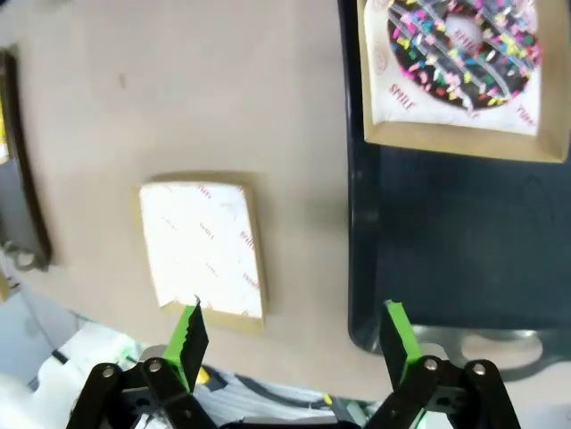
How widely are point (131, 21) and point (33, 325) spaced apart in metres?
4.237

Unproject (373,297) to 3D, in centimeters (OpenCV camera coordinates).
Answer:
(7.0, 6.3, 26.0)

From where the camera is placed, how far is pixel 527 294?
0.214m

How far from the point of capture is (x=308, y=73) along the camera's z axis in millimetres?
213

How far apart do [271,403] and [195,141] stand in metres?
0.584

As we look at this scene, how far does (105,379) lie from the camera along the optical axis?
8.1 centimetres

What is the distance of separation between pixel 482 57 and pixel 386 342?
15.2 cm

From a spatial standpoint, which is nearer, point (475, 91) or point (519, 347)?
point (475, 91)

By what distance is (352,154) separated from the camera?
19.9 cm

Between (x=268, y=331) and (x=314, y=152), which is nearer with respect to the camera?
(x=314, y=152)

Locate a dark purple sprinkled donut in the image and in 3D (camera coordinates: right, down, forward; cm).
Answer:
(464, 54), at (9.3, -9.0, 13.9)

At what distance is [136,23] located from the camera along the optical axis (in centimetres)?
24.0

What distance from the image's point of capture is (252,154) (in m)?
0.253

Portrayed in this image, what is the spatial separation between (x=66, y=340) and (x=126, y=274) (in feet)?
11.266

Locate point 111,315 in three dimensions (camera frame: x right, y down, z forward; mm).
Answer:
(-277, 146, 438)

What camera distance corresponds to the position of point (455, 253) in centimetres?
22.4

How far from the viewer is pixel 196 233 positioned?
305 mm

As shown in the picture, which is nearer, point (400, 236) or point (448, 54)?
point (448, 54)
